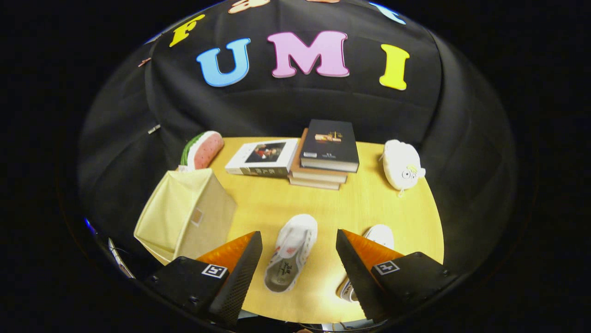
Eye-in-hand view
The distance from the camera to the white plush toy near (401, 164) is 42.0cm.
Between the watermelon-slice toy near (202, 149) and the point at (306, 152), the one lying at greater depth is the watermelon-slice toy near (202, 149).
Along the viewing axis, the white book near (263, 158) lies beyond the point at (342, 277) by 27.5cm.
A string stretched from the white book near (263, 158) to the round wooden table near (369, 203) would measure 40.1cm.
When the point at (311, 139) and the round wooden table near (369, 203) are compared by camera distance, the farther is the point at (311, 139).
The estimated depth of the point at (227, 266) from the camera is 7.4cm.
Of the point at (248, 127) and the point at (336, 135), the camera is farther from the point at (248, 127).
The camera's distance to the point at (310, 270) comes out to 28.7cm.
